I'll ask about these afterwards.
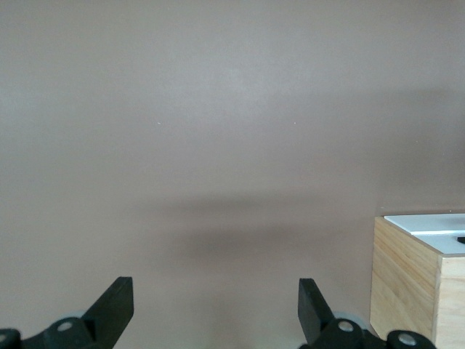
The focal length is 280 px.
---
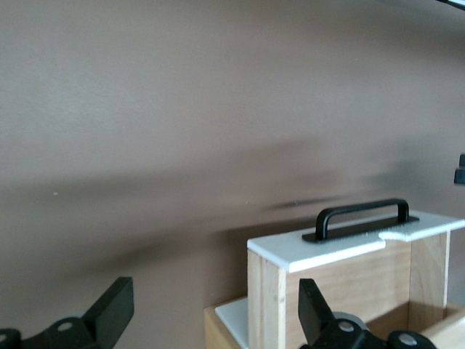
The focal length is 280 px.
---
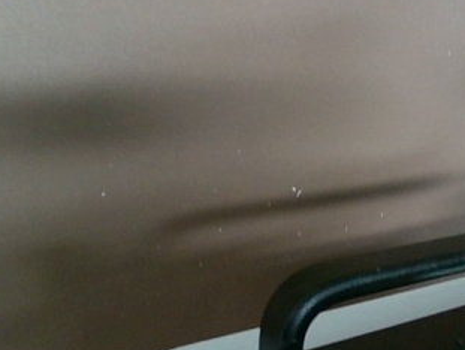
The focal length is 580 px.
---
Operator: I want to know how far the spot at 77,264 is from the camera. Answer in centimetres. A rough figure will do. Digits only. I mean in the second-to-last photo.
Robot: 33
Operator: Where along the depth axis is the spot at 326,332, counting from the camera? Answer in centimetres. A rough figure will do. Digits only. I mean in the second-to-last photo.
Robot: 10
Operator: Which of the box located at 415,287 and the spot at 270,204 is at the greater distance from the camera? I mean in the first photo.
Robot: spot at 270,204
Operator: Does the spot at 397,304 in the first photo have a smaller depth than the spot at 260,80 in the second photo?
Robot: No.
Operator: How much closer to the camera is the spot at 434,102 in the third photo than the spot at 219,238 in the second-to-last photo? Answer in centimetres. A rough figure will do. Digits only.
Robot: 11
